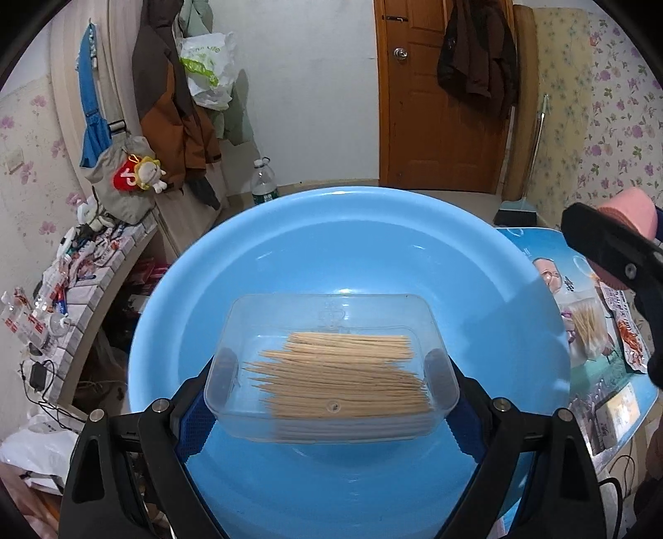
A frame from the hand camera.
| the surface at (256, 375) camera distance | 9 centimeters |
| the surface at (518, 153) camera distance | 115 centimeters |
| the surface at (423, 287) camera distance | 21 centimeters |
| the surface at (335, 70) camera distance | 102 centimeters |
